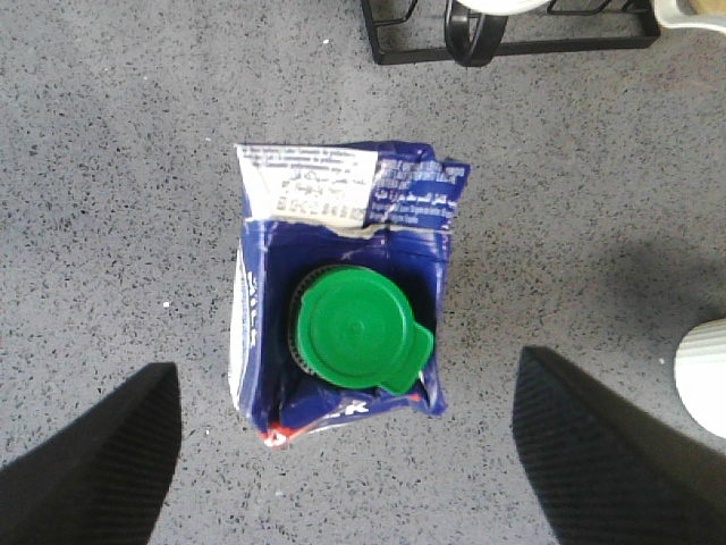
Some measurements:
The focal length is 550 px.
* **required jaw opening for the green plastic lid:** 0.038 m
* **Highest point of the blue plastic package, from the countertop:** 0.208 m
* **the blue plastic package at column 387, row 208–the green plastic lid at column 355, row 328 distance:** 0.039 m
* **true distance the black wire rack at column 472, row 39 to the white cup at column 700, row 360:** 0.240 m
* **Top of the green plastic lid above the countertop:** 0.203 m
